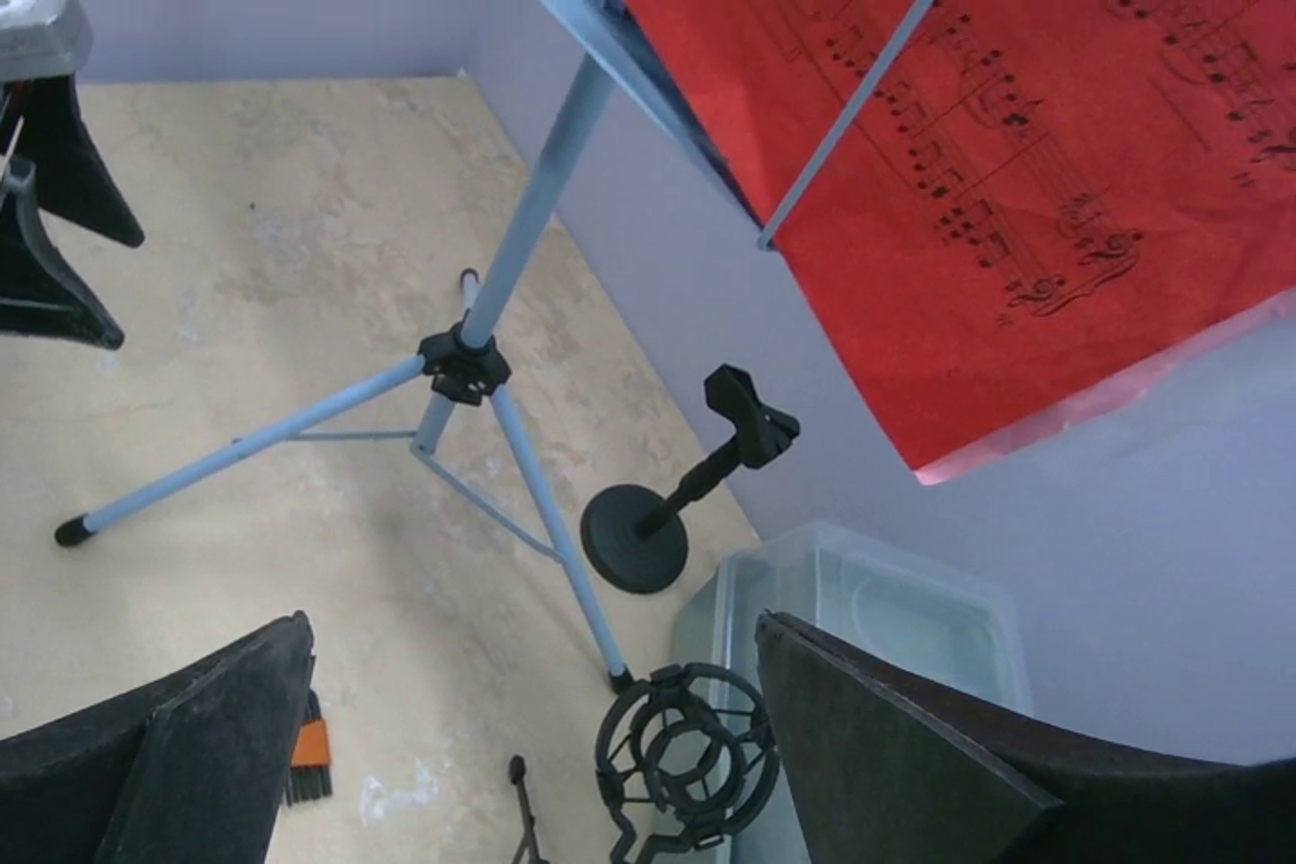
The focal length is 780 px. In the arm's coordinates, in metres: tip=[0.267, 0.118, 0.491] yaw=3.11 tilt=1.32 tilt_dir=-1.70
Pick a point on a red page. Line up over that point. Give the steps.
Red page: pixel (1044, 216)
Going straight down, the gripper lands at: (287, 859)
Offset right in the picture ~ 0.100 m
Offset up in the picture ~ 0.087 m
Picture right, in the arm's axes = (cos(yaw), sin(yaw)) = (cos(3.11), sin(3.11)) = (-1.000, 0.032)
Picture up, in the arm's axes = (-sin(yaw), cos(yaw)) = (-0.032, -1.000)
Move = offset right * picture right + offset up * picture up = 0.100 * (-1.000, 0.032) + 0.087 * (-0.032, -1.000) = (-0.103, -0.084) m
Target = tip + move = (0.267, 0.118) + (-0.103, -0.084) = (0.164, 0.034) m
Length of the move = sqrt((-0.103)**2 + (-0.084)**2) = 0.133 m
Already lined up (within 0.02 m)? 0.133 >= 0.02, so no
